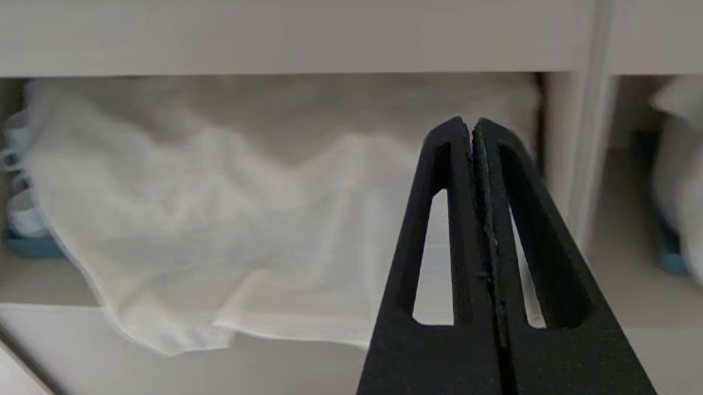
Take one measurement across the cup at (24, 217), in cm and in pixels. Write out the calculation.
Real size ≈ 6.9 cm
Edge pixels: (13, 197), (36, 237)
Size in the image = √((36 − 13)² + (237 − 197)²) = 46 px
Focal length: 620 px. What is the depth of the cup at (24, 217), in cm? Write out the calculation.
Depth = focal length × real size / size in the image = 620 × 6.9 / 46 = 93.0 cm
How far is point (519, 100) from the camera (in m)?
0.787
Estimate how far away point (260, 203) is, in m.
0.800
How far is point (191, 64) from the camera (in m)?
0.554
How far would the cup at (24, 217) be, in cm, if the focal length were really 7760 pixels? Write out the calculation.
Depth = focal length × real size / size in the image = 7760 × 6.9 / 46 = 1164.0 cm
